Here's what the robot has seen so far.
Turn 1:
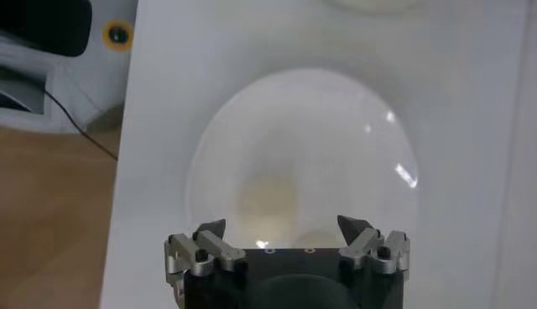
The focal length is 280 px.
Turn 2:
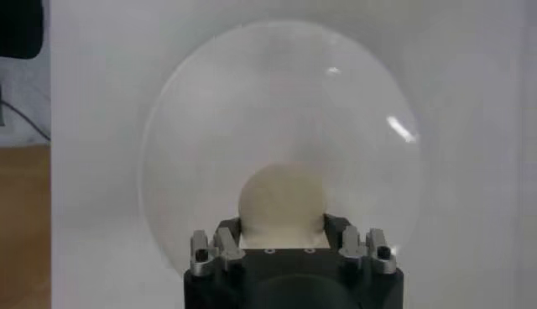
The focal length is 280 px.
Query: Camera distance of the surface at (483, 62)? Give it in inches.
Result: 14.8
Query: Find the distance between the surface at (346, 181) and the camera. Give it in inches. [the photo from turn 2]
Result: 12.8
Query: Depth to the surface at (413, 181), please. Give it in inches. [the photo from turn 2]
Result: 13.1
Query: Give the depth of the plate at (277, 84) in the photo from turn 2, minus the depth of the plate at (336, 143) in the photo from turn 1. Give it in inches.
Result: -3.0
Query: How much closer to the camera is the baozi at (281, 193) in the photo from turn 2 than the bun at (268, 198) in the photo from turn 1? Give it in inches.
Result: 5.2
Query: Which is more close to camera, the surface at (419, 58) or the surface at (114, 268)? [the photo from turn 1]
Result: surface at (114, 268)
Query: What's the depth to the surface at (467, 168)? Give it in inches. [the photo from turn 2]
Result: 14.8
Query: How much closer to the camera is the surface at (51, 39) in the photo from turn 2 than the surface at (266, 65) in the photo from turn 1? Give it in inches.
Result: 4.0
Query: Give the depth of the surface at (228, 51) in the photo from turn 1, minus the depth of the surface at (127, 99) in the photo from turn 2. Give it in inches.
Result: 2.9
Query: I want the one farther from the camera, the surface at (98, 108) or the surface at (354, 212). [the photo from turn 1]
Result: surface at (98, 108)
